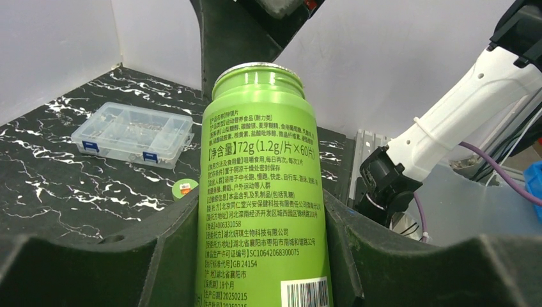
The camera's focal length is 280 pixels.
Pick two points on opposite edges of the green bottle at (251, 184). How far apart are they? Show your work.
True size ≈ 4.4 cm
Endpoints: (199, 184), (321, 184)
Size in pixels = 321 - 199 = 122 px
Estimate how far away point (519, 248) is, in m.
0.04
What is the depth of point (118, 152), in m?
0.54
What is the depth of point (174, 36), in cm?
74.7
